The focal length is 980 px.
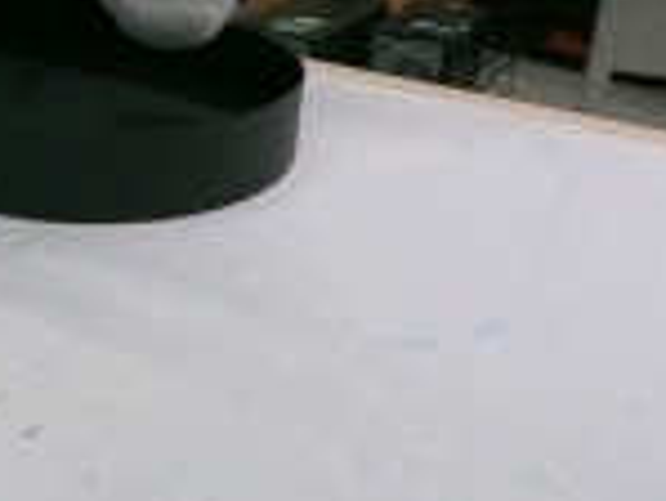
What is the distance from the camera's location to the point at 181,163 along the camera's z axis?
294 millimetres

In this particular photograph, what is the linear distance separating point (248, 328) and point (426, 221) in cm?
9.1

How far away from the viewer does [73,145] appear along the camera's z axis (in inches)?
11.00

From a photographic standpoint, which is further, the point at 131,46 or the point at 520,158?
the point at 131,46

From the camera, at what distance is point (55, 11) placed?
42.2cm

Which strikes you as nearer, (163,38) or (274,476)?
(274,476)

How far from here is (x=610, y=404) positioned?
24.1 centimetres

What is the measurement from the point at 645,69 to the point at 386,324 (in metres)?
1.70

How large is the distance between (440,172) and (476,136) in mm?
43

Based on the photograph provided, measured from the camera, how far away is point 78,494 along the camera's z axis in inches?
7.44

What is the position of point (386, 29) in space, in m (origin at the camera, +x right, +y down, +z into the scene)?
(0.094, -0.408, 1.802)

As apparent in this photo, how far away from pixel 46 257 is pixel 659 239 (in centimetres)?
19.1

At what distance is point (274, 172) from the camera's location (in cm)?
33.1

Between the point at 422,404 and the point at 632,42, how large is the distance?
5.619 feet

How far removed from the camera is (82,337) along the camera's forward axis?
237mm

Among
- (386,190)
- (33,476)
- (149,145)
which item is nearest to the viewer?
(33,476)

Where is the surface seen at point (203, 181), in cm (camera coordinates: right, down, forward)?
(-4.1, -2.2, 30.2)

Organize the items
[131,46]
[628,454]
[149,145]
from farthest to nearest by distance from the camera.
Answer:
1. [131,46]
2. [149,145]
3. [628,454]

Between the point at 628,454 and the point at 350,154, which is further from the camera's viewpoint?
the point at 350,154

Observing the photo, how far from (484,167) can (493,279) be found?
87mm

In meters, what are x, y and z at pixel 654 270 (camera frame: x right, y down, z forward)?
(0.093, 0.005, 0.307)

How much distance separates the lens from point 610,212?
1.122 ft

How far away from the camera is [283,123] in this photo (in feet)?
1.07
